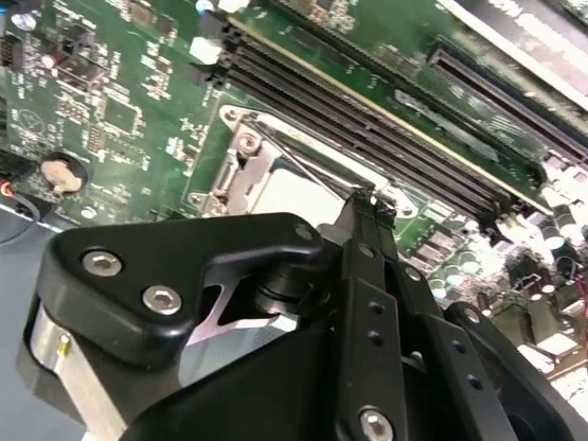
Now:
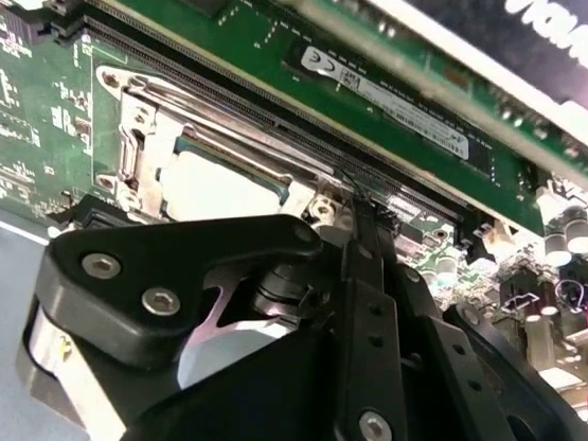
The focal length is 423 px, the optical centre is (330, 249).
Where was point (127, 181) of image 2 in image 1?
[219, 197]
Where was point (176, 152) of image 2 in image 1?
[270, 170]
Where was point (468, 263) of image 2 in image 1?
[490, 249]
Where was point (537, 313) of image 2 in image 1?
[539, 292]
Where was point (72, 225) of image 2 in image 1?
hidden
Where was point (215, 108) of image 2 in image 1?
[307, 136]
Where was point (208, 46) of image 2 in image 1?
[347, 85]
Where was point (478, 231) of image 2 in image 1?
[498, 220]
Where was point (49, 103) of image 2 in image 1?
[168, 134]
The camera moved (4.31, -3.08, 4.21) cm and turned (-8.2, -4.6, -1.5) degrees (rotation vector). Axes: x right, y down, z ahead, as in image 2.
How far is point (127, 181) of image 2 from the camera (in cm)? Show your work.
Same point in image 1: (219, 197)
Lens distortion: small
Without the rotation = (219, 197) rotated by (8.2, 4.6, 1.5) degrees = (254, 133)
Disparity in x = 254 - 127 = 127 px
Pixels from centre = 254 - 330 = -76 px
Depth = (focal length · move right - pixels from centre · move ahead) / disparity = (423 · 4.31 - (-76) · 4.21) / 127 = (1823.13 - (-319.96)) / 127 = 2143.09 / 127 = 16.9 cm
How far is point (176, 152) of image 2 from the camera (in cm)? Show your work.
Same point in image 1: (270, 170)
Lens distortion: small
Without the rotation = (270, 170) rotated by (8.2, 4.6, 1.5) degrees = (306, 105)
Disparity in x = 306 - 176 = 130 px
Pixels from centre = 306 - 330 = -24 px
Depth = (focal length · move right - pixels from centre · move ahead) / disparity = (423 · 4.31 - (-24) · 4.21) / 130 = (1823.13 - (-101.04)) / 130 = 1924.17 / 130 = 14.8 cm
